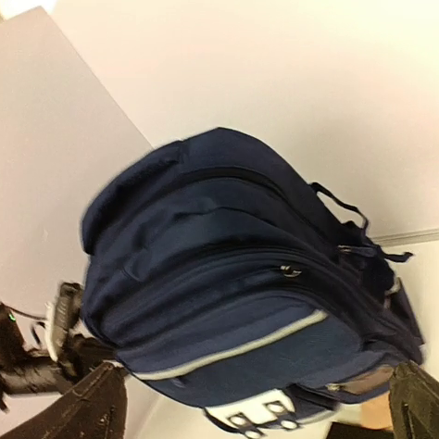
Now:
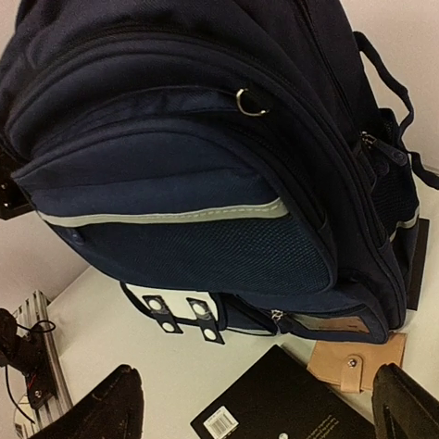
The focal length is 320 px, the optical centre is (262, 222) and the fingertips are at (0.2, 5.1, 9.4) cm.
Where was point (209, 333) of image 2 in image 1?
[289, 424]
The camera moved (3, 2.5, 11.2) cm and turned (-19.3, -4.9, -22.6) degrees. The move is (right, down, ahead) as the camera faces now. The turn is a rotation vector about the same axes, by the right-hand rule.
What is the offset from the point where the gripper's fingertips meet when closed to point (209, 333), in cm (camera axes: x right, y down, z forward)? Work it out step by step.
In image 1: (289, 424)
Lens distortion: too large to triangulate
Depth ≈ 32.2 cm
Right of the camera ≈ -5.6 cm
Down from the camera ≈ 11.8 cm
From the fingertips = (right, down, depth) - fingertips = (-5.6, 11.8, 32.2) - (0.2, 5.1, 9.4) = (-5.8, 6.7, 22.8) cm
If I closed now, would that point be between the fingertips? no
